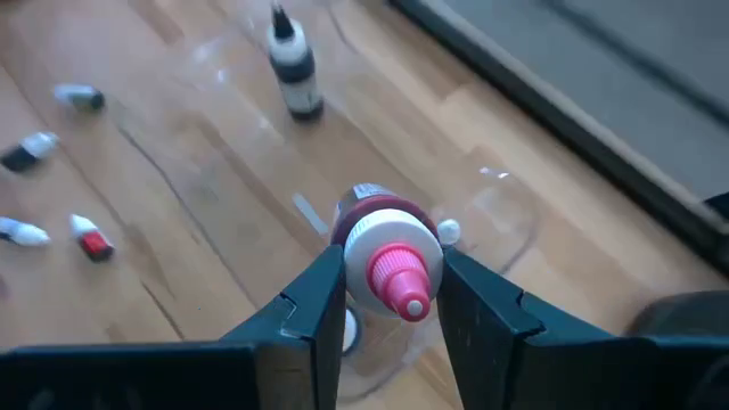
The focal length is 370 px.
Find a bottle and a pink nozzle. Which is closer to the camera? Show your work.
Bottle: at (289, 50), depth ~ 27.1 cm
Pink nozzle: at (399, 280), depth ~ 8.6 cm
Depths: 8.6 < 27.1
Closer: pink nozzle
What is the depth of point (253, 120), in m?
0.363
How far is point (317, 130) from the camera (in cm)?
35.8
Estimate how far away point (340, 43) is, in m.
0.392
